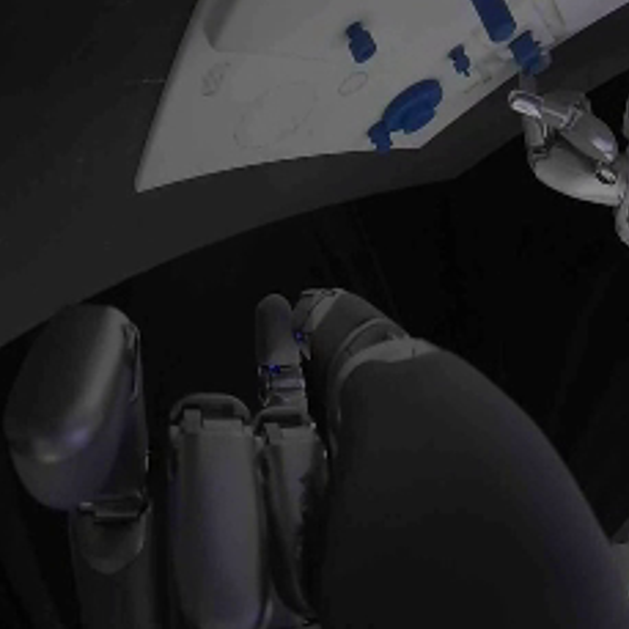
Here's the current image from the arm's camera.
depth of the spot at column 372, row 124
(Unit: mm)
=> The camera is 354 mm from the spot at column 372, row 124.
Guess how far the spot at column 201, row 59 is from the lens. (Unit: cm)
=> Around 16.9 cm.
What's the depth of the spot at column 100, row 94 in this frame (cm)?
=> Maybe 15.6 cm.
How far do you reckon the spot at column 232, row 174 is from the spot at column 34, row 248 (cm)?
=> Around 16.2 cm.
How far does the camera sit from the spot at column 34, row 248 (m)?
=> It's roughly 0.209 m from the lens.
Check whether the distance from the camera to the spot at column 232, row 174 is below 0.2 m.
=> No
